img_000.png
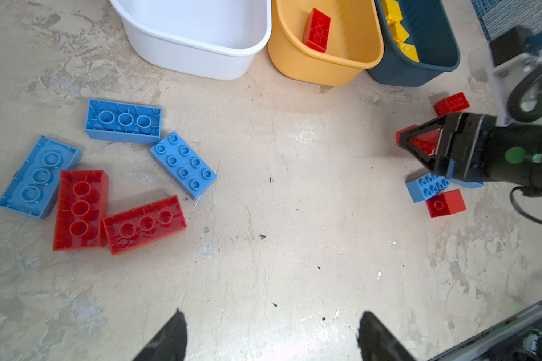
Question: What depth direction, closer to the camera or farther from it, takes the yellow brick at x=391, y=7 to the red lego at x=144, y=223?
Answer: Closer

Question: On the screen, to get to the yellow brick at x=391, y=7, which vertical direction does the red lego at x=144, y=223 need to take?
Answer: Up

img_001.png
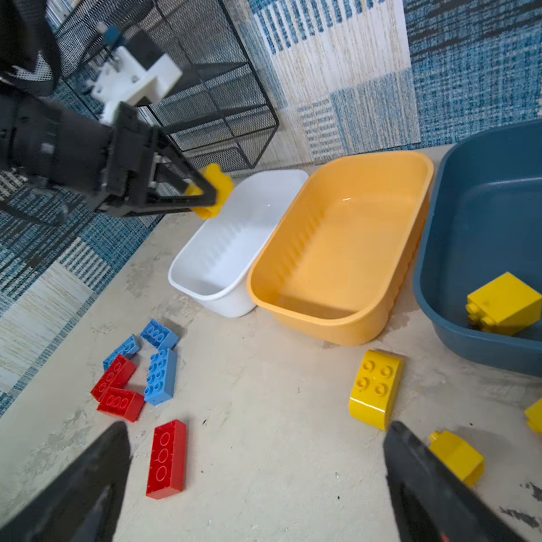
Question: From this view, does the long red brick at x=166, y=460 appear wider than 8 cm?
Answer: No

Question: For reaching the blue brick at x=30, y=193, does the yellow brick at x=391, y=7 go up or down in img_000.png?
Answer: Down

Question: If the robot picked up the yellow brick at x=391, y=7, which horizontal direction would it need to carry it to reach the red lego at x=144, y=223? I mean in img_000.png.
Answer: Left

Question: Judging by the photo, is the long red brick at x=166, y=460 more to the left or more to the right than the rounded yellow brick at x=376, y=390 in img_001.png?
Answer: Left

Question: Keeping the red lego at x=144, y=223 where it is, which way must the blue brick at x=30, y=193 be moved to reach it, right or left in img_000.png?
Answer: Right

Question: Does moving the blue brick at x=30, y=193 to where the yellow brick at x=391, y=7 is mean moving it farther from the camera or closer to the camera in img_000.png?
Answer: Farther

